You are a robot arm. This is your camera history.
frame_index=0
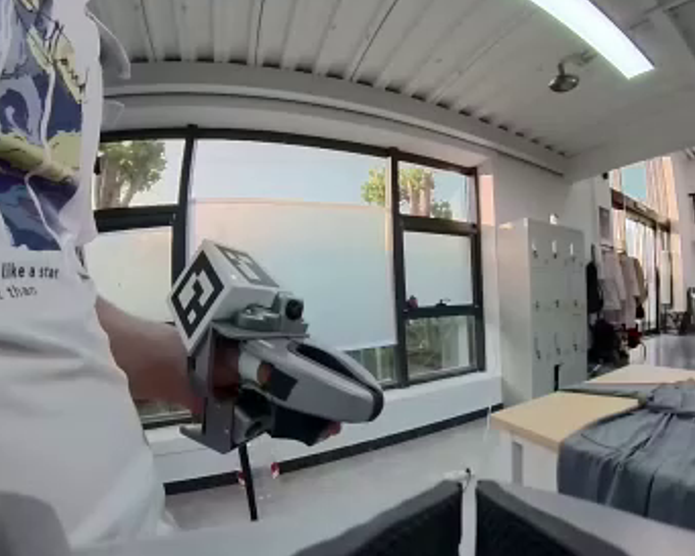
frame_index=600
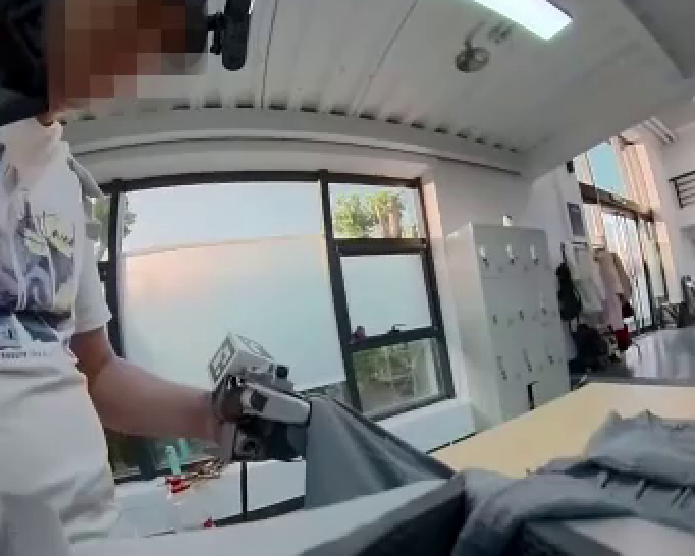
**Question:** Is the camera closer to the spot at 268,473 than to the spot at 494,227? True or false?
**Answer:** True.

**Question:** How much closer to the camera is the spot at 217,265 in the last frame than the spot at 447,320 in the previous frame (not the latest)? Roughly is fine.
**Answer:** 0.4 m.

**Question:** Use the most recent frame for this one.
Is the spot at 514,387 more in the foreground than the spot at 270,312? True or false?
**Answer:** True.

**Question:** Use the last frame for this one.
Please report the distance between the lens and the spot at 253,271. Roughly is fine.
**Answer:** Approximately 2.5 m.

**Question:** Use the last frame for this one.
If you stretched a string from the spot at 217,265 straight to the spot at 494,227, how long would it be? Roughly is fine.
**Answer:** Approximately 2.2 m.

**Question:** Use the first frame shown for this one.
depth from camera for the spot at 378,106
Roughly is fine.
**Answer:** Approximately 2.4 m.

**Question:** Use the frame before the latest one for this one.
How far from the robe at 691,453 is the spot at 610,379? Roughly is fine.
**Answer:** Approximately 0.7 m.

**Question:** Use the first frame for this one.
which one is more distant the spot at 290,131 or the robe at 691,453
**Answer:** The spot at 290,131.

